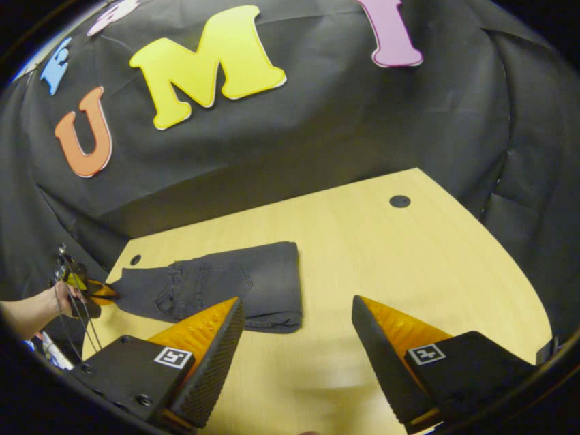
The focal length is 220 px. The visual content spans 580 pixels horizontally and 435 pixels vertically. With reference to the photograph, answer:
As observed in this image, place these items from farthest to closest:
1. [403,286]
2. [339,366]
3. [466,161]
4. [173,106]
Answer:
[466,161] > [173,106] > [403,286] > [339,366]

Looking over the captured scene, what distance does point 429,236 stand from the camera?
1.266ft

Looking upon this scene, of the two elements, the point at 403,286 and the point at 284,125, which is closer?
the point at 403,286

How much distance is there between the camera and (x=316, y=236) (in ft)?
1.602

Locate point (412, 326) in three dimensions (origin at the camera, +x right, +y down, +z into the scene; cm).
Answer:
(6.8, 7.0, 9.4)

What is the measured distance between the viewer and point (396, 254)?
0.379 meters

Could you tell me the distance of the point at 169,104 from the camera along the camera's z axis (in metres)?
0.427

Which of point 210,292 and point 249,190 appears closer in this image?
point 210,292

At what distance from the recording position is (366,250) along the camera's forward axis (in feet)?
1.353

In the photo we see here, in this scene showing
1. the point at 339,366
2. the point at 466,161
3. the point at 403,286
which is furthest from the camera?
the point at 466,161

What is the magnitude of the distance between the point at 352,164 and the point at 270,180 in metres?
0.232

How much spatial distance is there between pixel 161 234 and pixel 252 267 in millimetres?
497

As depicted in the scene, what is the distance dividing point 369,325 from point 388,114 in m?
0.567

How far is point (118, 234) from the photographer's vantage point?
709mm

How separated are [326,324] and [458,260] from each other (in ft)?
0.909

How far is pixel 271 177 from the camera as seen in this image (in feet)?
1.923

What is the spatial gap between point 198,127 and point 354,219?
0.463 m

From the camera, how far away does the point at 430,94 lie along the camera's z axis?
1.398 ft

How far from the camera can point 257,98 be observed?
0.438 meters

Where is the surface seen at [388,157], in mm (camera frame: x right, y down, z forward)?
(280, -193, 554)

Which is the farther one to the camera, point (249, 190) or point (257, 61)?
point (249, 190)

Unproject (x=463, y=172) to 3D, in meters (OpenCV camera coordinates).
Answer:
(0.600, -0.172, 0.569)

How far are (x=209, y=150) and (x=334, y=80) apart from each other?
369 millimetres
